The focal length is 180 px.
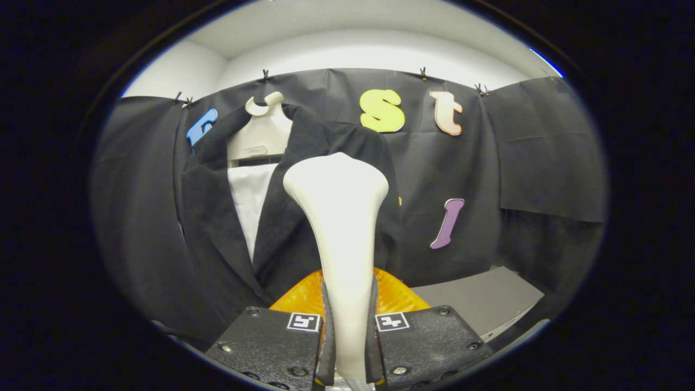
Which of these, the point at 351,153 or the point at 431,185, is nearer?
the point at 351,153

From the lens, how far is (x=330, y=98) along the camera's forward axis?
2.101 ft

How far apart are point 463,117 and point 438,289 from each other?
34.69 inches

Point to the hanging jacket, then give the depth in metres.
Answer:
[217, 228], 0.198 metres

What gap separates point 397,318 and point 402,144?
2.389 feet

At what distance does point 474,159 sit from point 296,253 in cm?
89.6

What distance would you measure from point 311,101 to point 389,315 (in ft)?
2.685

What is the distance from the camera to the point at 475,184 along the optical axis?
0.731 metres

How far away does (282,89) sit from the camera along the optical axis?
628 mm

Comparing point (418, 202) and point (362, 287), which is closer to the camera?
point (362, 287)

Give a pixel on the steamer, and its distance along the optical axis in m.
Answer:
(339, 228), 0.121 m

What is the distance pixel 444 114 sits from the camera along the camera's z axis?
642 mm

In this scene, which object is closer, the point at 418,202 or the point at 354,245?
the point at 354,245

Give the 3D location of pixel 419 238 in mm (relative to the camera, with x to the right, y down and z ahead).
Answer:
(307, 211, 743)

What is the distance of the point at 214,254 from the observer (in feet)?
0.665

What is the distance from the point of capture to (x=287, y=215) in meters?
0.207

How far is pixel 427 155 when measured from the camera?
68.5cm

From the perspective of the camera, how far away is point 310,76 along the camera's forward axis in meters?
0.623

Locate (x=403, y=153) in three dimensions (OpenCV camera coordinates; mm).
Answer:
(214, -214, 690)
